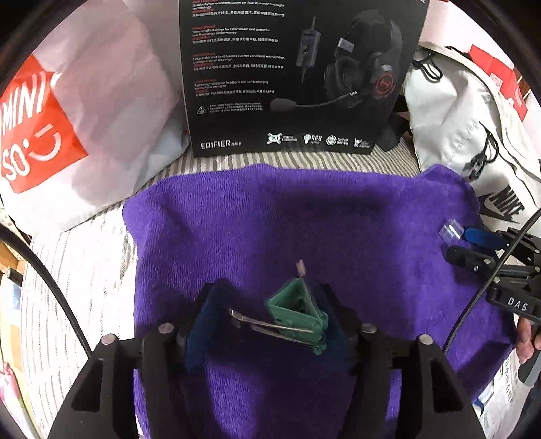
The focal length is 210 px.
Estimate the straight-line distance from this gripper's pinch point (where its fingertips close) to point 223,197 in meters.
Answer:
0.066

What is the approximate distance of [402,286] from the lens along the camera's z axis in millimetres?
136

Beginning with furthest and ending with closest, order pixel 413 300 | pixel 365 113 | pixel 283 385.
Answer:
pixel 365 113 > pixel 413 300 > pixel 283 385

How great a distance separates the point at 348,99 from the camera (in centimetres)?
15.6

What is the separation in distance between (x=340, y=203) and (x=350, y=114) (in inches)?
4.07

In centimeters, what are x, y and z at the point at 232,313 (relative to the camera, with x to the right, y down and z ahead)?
(-2.0, 4.5, 11.0)

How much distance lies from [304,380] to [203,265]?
9.7 centimetres

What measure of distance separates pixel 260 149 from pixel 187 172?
0.076 metres

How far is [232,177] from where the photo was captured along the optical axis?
0.433ft

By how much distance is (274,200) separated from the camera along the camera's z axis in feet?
0.464

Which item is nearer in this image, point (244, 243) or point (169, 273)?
point (169, 273)

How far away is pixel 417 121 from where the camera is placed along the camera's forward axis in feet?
0.646

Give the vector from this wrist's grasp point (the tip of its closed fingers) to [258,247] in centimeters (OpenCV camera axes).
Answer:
(-0.6, -2.6, 1.0)

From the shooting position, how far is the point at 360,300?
5.07 inches

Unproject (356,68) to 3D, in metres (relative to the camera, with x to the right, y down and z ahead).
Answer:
(0.079, -0.147, 0.126)

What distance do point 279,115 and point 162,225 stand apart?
138 millimetres

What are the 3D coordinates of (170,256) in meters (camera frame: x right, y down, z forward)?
(-0.057, 0.013, 0.113)

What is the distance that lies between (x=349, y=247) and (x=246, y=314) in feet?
0.293

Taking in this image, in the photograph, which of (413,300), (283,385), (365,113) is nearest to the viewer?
(283,385)

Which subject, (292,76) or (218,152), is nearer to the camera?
(292,76)

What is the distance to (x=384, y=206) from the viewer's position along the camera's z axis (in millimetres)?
160

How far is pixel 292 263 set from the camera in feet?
0.454

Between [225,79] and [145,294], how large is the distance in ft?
0.525

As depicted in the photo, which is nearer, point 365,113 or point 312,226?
point 312,226

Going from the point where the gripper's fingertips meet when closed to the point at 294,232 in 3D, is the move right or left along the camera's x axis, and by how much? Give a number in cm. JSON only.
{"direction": "right", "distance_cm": 1.9}

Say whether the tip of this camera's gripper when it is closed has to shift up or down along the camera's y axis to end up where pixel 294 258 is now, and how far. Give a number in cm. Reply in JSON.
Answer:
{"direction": "up", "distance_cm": 1.8}

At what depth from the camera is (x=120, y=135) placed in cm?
10.5
